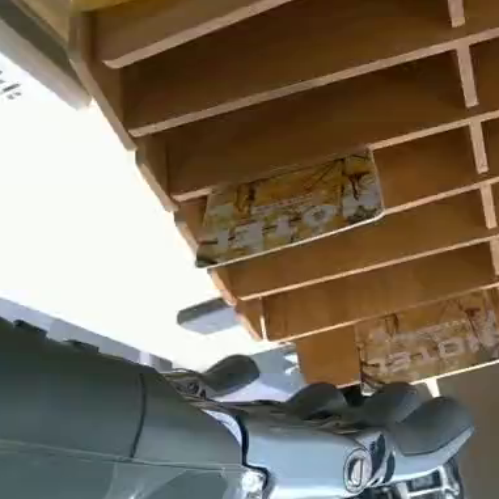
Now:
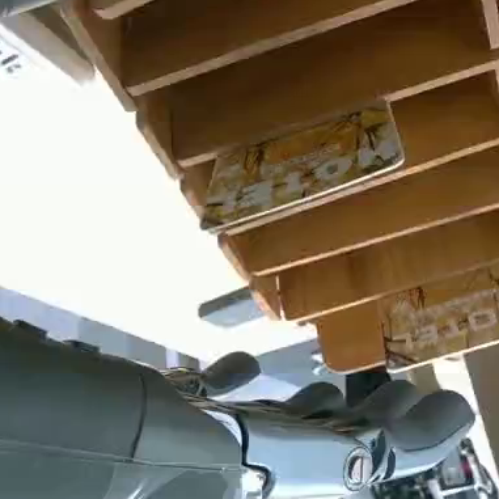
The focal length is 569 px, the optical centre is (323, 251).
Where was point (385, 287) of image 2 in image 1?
[362, 313]
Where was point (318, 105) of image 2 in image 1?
[307, 150]
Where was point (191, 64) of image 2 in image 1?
[191, 112]
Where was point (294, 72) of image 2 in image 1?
[284, 117]
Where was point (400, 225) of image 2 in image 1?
[378, 259]
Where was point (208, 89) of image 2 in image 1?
[203, 128]
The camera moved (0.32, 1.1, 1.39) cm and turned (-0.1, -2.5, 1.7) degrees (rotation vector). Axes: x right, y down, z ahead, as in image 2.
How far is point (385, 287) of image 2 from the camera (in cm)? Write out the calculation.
In image 1: (362, 313)
Lens distortion: small
With the camera's turn undone = (362, 313) rotated by (0.1, 2.5, -1.7) degrees = (389, 311)
Shift in y = 311 − 287 = 24 px
Pixels from centre = 311 − 251 = 60 px
Depth = (focal length × move down − pixels from centre × move ahead) / shift = (569 × 1.1 − 60 × 1.39) / 24 = (625.9 − 83.4) / 24 = 542.5 / 24 = 22.6 cm
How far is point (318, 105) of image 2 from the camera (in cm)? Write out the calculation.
In image 1: (307, 150)
Lens distortion: small
With the camera's turn undone = (307, 150) rotated by (0.1, 2.5, -1.7) degrees = (329, 149)
Shift in y = 149 − 105 = 44 px
Pixels from centre = 149 − 251 = -102 px
Depth = (focal length × move down − pixels from centre × move ahead) / shift = (569 × 1.1 − (-102) × 1.39) / 44 = (625.9 − (-141.78)) / 44 = 767.68 / 44 = 17.4 cm
